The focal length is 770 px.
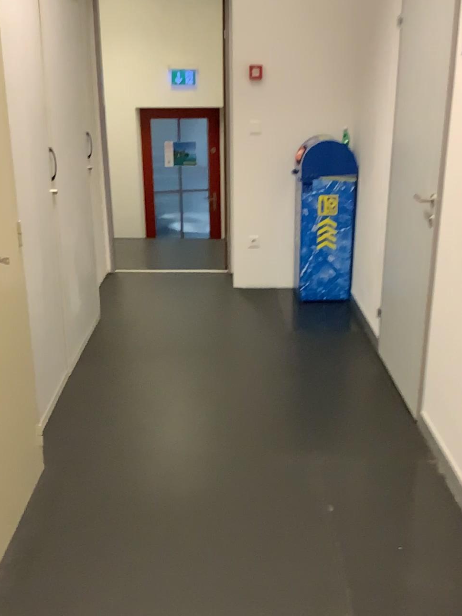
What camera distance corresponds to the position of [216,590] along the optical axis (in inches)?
91.4

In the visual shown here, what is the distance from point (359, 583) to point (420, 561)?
0.78ft

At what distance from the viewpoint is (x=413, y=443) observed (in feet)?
10.7

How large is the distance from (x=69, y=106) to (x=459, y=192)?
2271mm

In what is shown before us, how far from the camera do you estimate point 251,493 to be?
9.45 feet

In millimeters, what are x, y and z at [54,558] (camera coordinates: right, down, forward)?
(-575, 817, 2490)

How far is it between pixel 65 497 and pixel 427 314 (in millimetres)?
1685

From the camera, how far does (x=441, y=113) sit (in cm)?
312

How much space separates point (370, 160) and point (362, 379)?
5.16 feet

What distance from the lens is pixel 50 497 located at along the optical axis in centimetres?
286

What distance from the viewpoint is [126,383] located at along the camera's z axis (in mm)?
3936

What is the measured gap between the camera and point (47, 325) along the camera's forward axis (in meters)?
3.27

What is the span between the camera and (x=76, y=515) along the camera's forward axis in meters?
2.74

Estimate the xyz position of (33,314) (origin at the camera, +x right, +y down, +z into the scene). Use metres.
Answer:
(-0.74, 0.03, 2.92)

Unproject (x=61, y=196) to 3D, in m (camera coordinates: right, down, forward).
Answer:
(-0.84, -0.55, 3.91)

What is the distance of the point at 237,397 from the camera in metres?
3.76
